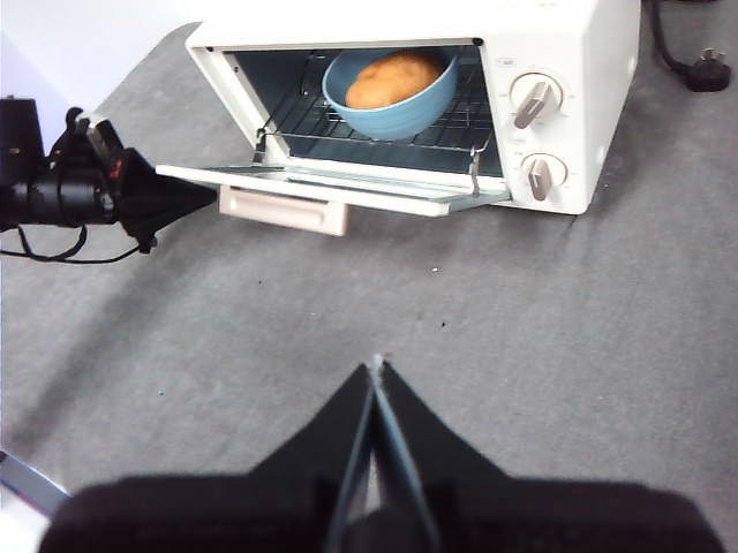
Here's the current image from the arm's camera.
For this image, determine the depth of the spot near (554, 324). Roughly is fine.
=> 43 centimeters
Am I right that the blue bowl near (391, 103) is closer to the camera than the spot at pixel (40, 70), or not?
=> Yes
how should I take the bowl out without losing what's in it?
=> Grip it by the rim, keep it level and slide it out slowly past the open door.
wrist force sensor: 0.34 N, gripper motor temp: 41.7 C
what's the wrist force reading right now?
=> The wrist force sensor reads 0.34 N.
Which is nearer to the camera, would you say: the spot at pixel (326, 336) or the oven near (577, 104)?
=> The oven near (577, 104)
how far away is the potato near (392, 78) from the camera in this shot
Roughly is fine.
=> 43 centimeters
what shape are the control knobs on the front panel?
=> They're round dials, each with a raised bar-shaped grip across the middle.
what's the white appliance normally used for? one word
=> Cooking
